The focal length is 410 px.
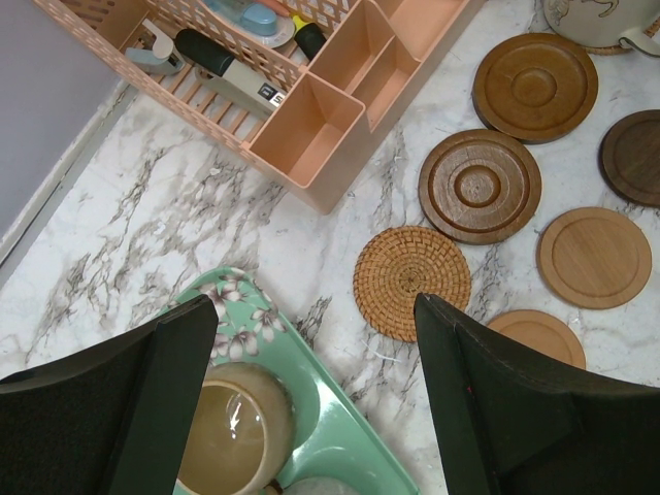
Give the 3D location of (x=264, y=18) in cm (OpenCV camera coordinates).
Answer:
(-7.1, -24.2, 41.3)

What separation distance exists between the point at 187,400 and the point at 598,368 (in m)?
0.350

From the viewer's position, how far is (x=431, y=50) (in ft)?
1.205

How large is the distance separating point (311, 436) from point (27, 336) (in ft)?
1.107

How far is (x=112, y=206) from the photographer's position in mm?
450

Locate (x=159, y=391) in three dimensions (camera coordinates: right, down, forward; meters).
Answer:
(-0.044, 0.035, 0.101)

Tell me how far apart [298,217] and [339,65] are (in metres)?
0.147

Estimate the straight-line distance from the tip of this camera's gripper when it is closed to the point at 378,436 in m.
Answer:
0.243

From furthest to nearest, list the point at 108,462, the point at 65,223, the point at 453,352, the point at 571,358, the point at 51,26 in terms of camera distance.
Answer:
the point at 65,223
the point at 51,26
the point at 571,358
the point at 453,352
the point at 108,462

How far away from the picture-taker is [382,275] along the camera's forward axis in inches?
14.90

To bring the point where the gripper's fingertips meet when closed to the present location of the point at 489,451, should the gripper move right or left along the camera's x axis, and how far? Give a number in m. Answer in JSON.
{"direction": "right", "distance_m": 0.039}

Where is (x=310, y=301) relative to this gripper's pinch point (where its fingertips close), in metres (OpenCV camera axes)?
(-0.015, 0.029, 0.243)

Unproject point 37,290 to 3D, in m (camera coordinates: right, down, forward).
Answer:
(-0.334, 0.042, 0.451)

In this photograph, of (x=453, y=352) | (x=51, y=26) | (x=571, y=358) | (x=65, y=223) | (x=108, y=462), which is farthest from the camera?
(x=65, y=223)

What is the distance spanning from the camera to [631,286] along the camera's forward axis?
1.108 feet

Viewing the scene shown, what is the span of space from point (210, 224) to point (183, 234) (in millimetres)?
33

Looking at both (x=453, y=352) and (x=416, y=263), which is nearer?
(x=453, y=352)

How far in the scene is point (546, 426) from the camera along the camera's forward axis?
0.199 feet

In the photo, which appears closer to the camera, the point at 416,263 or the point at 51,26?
the point at 416,263

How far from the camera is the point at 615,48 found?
371mm

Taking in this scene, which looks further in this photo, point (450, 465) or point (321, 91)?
point (321, 91)

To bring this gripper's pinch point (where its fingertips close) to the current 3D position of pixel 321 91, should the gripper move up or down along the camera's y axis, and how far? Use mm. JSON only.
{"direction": "up", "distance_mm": 158}

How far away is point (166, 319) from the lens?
111mm

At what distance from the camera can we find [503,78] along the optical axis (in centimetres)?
38.4

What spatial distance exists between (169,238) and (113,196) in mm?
90

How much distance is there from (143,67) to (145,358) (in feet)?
1.505

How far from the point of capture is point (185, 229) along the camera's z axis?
1.407 feet
